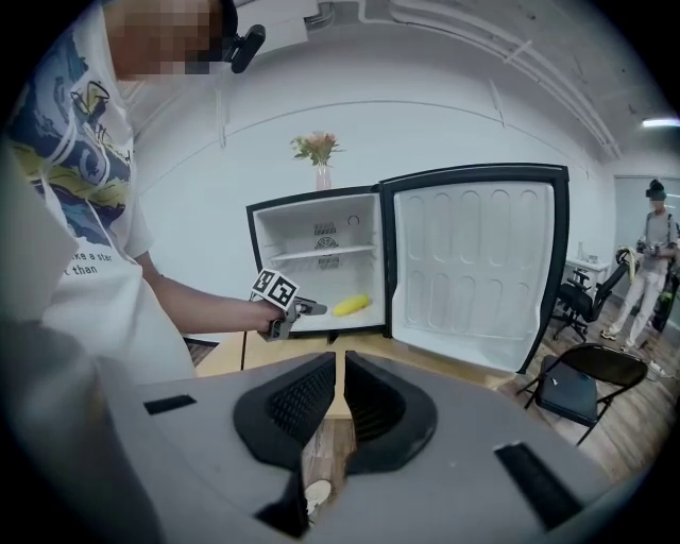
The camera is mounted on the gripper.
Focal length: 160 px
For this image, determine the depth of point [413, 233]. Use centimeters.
35cm, roughly.

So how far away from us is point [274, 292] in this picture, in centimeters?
The camera is 32cm from point [274, 292].

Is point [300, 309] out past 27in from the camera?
no

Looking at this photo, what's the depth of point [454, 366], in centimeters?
It's roughly 34cm from the lens.

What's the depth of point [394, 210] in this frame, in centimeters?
Its depth is about 37cm.

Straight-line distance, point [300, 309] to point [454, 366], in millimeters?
Roughly 429mm.

